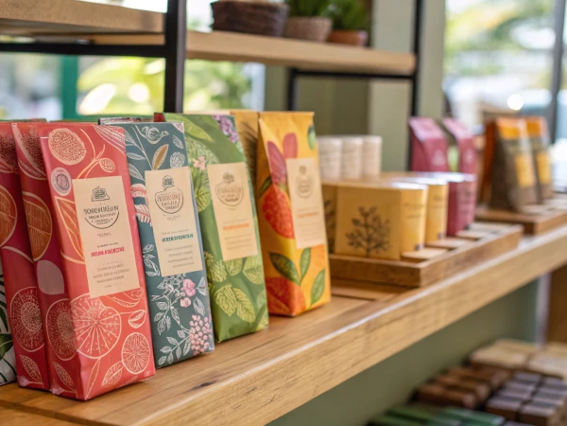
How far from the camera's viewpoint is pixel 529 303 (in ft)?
10.3

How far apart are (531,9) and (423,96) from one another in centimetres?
307

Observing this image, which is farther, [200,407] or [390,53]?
[390,53]

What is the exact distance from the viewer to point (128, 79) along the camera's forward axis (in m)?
3.12

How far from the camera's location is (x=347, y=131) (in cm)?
230

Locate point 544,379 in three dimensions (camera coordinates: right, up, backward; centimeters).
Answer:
(73, -46, -229)

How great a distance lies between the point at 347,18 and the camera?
5.93 ft

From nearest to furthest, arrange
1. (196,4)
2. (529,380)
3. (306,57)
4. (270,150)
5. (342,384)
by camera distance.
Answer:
(270,150) < (306,57) < (342,384) < (529,380) < (196,4)

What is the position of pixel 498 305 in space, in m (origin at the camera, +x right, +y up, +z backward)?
(0.74, -0.32, -2.80)

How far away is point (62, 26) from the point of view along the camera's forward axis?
3.50 ft

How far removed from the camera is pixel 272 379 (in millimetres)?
1003

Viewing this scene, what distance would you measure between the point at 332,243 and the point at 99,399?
782 mm

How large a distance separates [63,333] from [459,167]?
1.42m

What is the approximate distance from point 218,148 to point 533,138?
4.80 feet

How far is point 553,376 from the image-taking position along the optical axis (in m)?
2.34

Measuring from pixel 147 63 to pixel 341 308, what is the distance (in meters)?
2.02

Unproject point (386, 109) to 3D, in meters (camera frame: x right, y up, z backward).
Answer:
(0.29, 0.29, -2.31)

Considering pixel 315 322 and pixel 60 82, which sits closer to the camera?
pixel 315 322

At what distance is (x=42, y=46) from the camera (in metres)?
1.29

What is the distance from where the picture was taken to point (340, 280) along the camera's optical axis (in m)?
1.52

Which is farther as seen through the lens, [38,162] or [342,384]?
[342,384]

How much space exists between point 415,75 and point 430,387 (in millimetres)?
810

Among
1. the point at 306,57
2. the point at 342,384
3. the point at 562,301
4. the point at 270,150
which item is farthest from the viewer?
the point at 562,301
